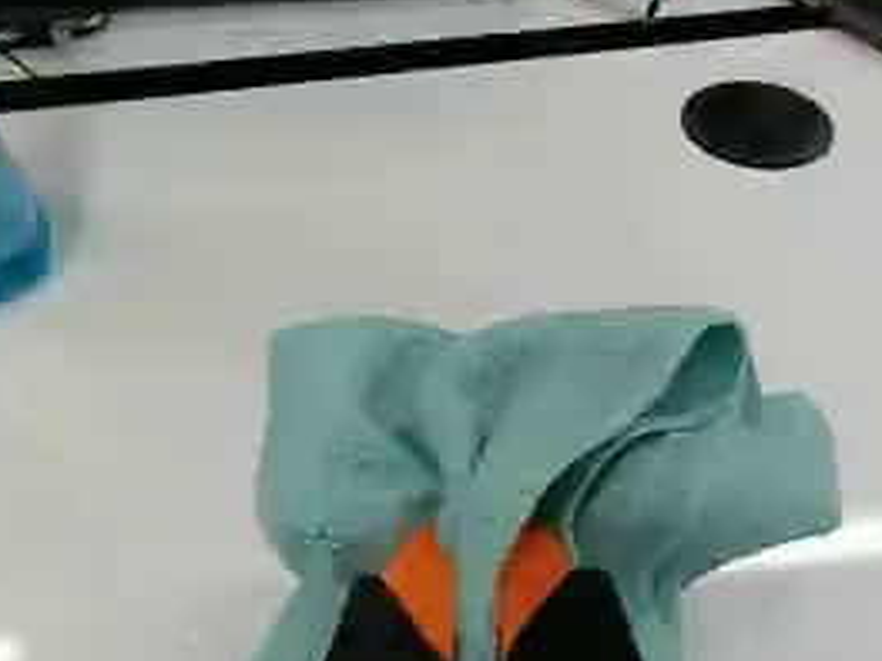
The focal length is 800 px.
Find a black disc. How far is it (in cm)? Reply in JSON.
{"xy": [749, 122], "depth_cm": 48.6}
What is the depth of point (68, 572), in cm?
31.3
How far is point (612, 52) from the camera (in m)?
0.538
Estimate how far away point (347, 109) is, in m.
0.499
